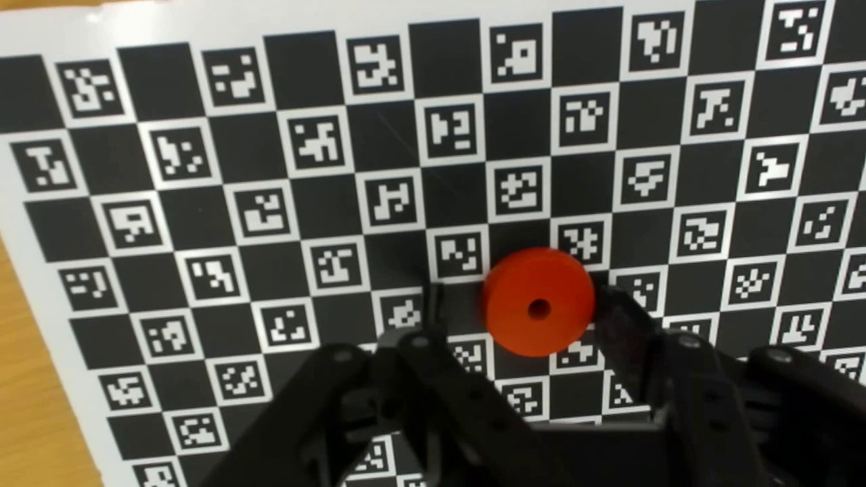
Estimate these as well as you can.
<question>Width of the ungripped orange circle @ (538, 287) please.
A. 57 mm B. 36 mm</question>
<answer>B</answer>
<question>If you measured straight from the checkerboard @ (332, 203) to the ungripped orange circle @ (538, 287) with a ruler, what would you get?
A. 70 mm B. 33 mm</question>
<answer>A</answer>
